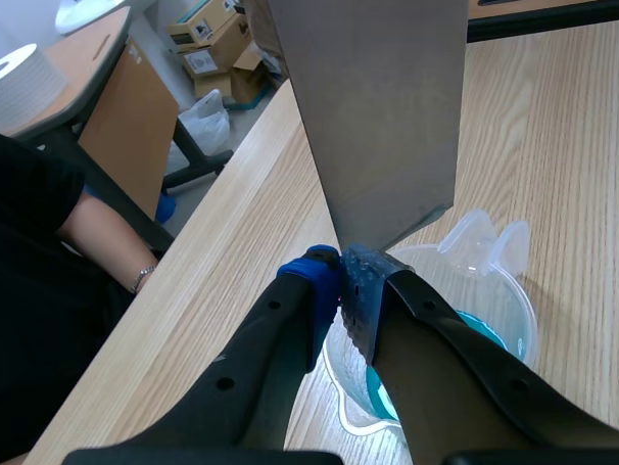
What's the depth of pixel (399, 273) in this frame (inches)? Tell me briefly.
Roughly 4 inches.
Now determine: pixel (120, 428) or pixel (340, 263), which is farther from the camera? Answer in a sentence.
The more distant is pixel (120, 428).
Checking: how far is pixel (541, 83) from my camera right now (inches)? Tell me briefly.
About 15 inches from the camera.
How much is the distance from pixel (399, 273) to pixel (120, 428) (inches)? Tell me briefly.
Estimated: 12 inches.
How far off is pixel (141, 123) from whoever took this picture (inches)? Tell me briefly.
About 51 inches from the camera.
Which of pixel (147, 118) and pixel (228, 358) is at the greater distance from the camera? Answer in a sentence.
Pixel (147, 118), it's more distant.
